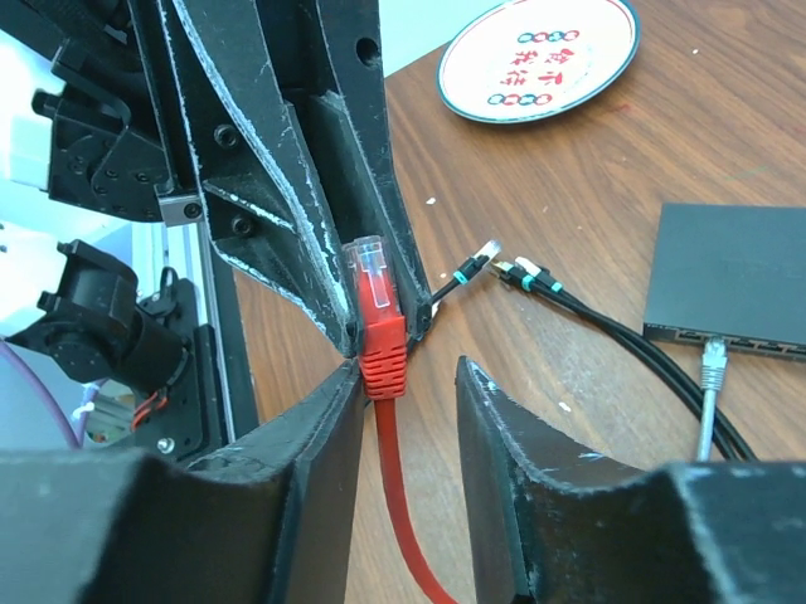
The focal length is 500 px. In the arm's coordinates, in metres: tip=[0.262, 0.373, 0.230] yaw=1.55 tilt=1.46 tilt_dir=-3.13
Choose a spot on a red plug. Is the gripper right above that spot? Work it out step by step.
Red plug: at (375, 302)
Spot straight below the gripper: (408, 369)
Error right in the image: about 0.004 m
Error up in the image: about 0.003 m
Image right, in the arm's axes = (cos(yaw), sin(yaw)) = (cos(1.55), sin(1.55)) = (0.021, 1.000)
Image up, in the arm's axes = (-sin(yaw), cos(yaw)) = (-1.000, 0.021)
Move = error right * image right + error up * image up = 0.004 * (0.021, 1.000) + 0.003 * (-1.000, 0.021) = (-0.003, 0.004) m
Target = tip + move = (0.262, 0.373) + (-0.003, 0.004) = (0.259, 0.377) m
Distance to move = sqrt((-0.003)^2 + 0.004^2) = 0.005 m
Lined up (within 0.02 m)? 0.005 < 0.02, so yes
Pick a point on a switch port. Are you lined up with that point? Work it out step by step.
Switch port: at (768, 346)
Spot straight below the gripper: (408, 369)
Error right in the image: about 0.163 m
Error up in the image: about 0.079 m
Image right, in the arm's axes = (cos(yaw), sin(yaw)) = (cos(1.55), sin(1.55)) = (0.021, 1.000)
Image up, in the arm's axes = (-sin(yaw), cos(yaw)) = (-1.000, 0.021)
Move = error right * image right + error up * image up = 0.163 * (0.021, 1.000) + 0.079 * (-1.000, 0.021) = (-0.076, 0.165) m
Target = tip + move = (0.262, 0.373) + (-0.076, 0.165) = (0.186, 0.538) m
Distance to move = sqrt((-0.076)^2 + 0.165^2) = 0.182 m
Lined up (within 0.02 m)? 0.182 >= 0.02, so no
